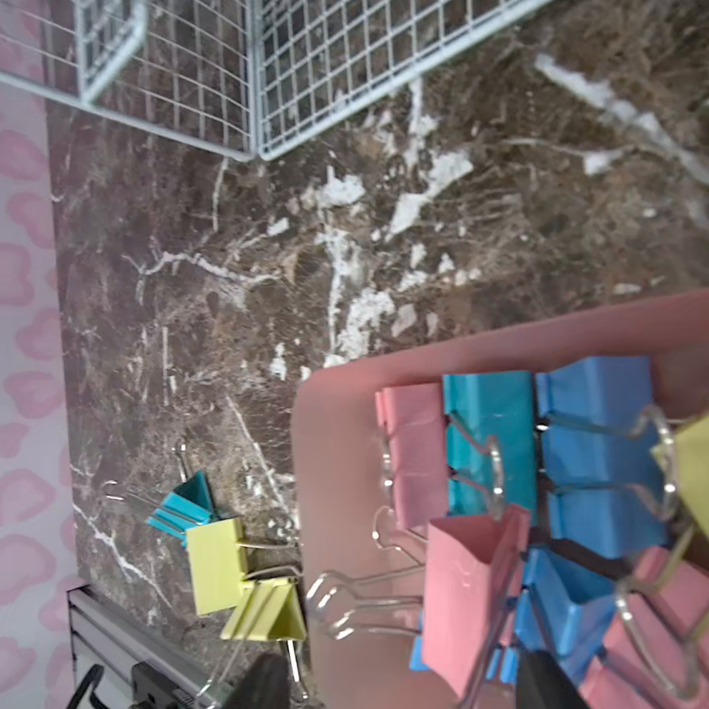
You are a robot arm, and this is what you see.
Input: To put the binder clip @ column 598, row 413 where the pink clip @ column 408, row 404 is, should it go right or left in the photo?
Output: left
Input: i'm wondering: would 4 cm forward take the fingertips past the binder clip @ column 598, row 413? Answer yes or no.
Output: No
